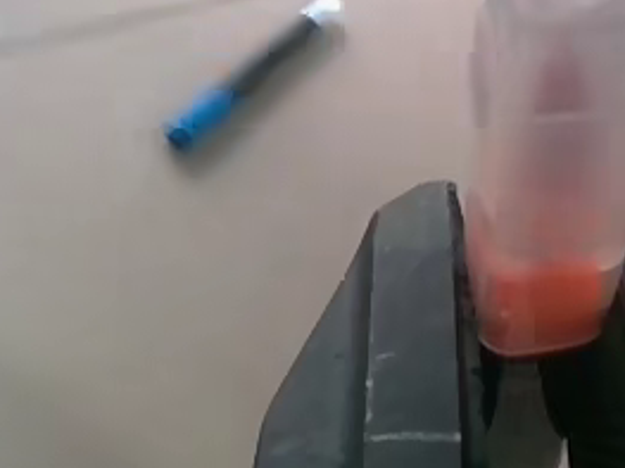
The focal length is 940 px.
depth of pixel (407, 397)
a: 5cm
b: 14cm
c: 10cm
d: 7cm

d: 7cm

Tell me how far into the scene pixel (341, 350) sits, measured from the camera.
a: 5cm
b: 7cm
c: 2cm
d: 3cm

b: 7cm

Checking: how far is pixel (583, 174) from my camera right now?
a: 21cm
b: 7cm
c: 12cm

b: 7cm

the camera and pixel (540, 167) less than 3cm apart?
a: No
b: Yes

a: No

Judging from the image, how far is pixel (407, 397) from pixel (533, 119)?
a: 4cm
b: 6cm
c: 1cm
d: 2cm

d: 2cm

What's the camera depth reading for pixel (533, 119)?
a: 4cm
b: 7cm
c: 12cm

b: 7cm

